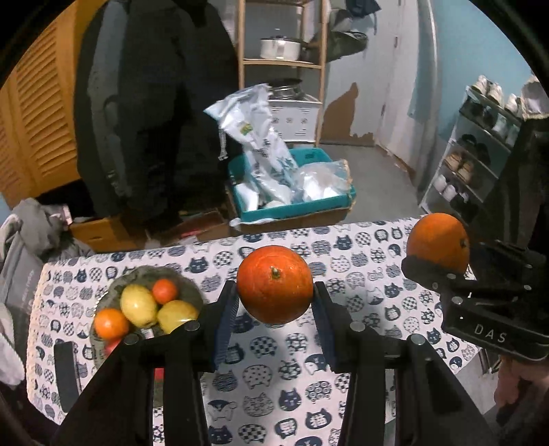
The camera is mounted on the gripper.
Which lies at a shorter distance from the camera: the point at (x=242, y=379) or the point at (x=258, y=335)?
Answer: The point at (x=242, y=379)
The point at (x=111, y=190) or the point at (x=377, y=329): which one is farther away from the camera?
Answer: The point at (x=111, y=190)
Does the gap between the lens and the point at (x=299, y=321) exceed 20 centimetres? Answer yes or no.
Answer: Yes
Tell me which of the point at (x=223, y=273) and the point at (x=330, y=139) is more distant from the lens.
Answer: The point at (x=330, y=139)
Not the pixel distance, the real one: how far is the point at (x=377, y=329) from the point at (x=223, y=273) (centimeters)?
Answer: 30.2 centimetres
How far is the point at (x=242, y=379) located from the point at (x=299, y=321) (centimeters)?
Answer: 13.3 centimetres
